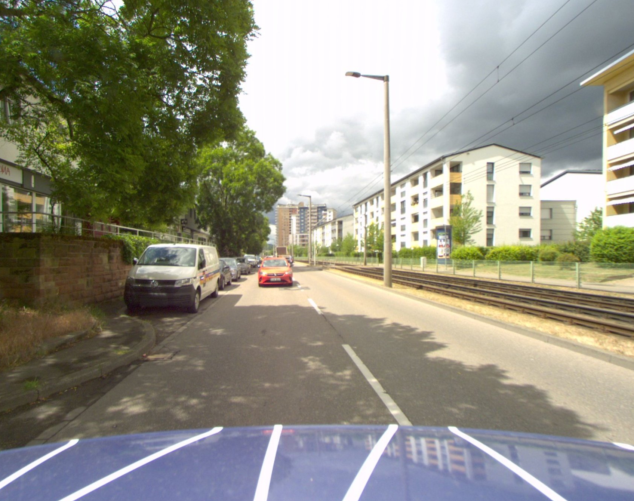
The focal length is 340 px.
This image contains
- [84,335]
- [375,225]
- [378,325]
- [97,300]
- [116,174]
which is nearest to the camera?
[116,174]

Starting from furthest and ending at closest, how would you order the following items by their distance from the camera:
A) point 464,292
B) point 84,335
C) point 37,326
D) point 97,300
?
point 464,292 > point 97,300 > point 84,335 > point 37,326

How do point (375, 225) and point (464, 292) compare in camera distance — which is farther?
point (375, 225)

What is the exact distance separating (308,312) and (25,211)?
505 inches

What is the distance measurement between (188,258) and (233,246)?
24.3 metres

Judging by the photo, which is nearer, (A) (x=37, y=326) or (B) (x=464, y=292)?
(A) (x=37, y=326)

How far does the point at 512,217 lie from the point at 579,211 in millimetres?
9667

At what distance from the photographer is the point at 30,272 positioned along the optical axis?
20.7 ft

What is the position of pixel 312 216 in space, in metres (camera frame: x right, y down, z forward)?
(-0.99, -4.72, 47.20)

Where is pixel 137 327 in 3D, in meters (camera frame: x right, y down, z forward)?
(-4.00, 1.70, 7.10)

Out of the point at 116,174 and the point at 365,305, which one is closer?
the point at 116,174

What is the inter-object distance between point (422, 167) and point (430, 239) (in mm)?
10246

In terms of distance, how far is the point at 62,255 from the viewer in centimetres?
717

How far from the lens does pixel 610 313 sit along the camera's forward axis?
11.0 meters

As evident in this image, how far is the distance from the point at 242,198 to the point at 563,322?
87.6ft

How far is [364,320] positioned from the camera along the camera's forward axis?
341 inches

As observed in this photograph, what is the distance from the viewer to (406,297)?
11.9 meters

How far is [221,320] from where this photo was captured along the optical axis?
864 centimetres

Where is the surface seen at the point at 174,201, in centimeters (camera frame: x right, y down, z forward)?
(-289, -98, 655)

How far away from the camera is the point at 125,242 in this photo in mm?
10200

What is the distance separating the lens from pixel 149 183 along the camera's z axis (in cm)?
551

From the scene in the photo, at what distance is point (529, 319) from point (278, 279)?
10264mm

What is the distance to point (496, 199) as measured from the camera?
44.9m
